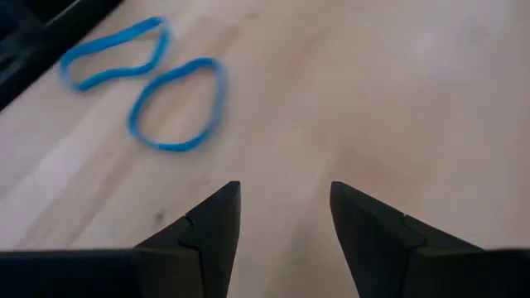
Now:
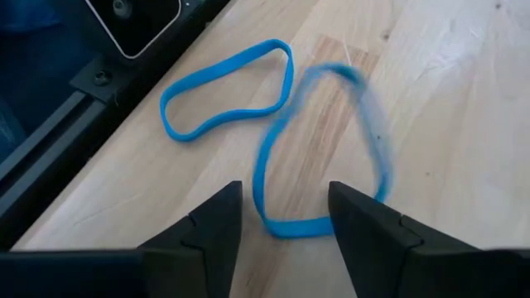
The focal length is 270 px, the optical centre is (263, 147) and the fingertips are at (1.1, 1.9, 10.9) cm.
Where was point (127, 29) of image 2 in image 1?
[40, 5]
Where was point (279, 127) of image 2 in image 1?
[155, 84]
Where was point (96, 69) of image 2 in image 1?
[20, 34]
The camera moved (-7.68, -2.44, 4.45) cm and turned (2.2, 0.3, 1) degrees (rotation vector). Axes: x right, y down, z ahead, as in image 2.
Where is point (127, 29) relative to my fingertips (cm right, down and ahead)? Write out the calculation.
In image 1: (40, 5)
Lens distortion: small
Corrected for the turn = (40, 5) rotated by (-2.2, -0.3, -1) degrees = (40, 21)
Shift in x = 40 - 127 = -87 px
Pixels from centre = 40 - 263 = -223 px
Depth = (focal length * move right - pixels from centre * move ahead) / shift = (270 * (-7.68) - (-223) * 4.45) / (-87) = (-2073.6 - (-992.35)) / (-87) = -1081.25 / (-87) = 12.4 cm
Right of the camera = (x - centre x) * depth / focal length = (127 - 263) * 12.4 / 270 = -6.2 cm
Down from the camera = (y - centre y) * depth / focal length = (29 - 147) * 12.4 / 270 = -5.4 cm
Offset = (right, down, depth) - fingertips = (-6.2, -5.4, 12.4) - (1.1, 1.9, 10.9) = (-7.3, -7.3, 1.5) cm
Would closing now pinch that exact spot? no
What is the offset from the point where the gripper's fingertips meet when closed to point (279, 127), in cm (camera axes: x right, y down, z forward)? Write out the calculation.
In image 1: (155, 84)
Lens distortion: small
Corrected for the turn = (155, 84) rotated by (-2.2, -0.3, -1) degrees = (153, 97)
Shift in x = 153 - 279 = -126 px
Pixels from centre = 153 - 263 = -110 px
Depth = (focal length * move right - pixels from centre * move ahead) / shift = (270 * (-7.68) - (-110) * 4.45) / (-126) = (-2073.6 - (-489.5)) / (-126) = -1584.1 / (-126) = 12.6 cm
Right of the camera = (x - centre x) * depth / focal length = (279 - 263) * 12.6 / 270 = 0.7 cm
Down from the camera = (y - centre y) * depth / focal length = (127 - 147) * 12.6 / 270 = -0.9 cm
Offset = (right, down, depth) - fingertips = (0.7, -0.9, 12.6) - (1.1, 1.9, 10.9) = (-0.4, -2.8, 1.7) cm
Would closing now pinch that exact spot? no
